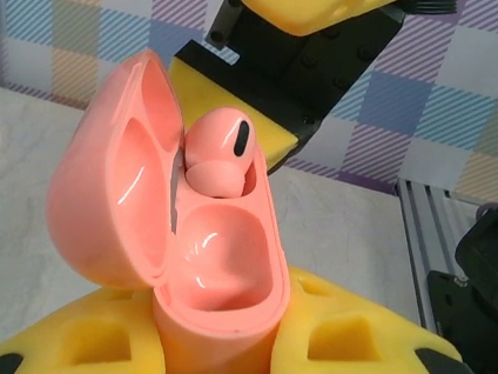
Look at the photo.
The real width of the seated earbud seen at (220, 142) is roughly 1.5 centimeters.
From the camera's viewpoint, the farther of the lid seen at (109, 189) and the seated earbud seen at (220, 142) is the seated earbud.
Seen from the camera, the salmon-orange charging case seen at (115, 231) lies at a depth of 5.8 centimeters.
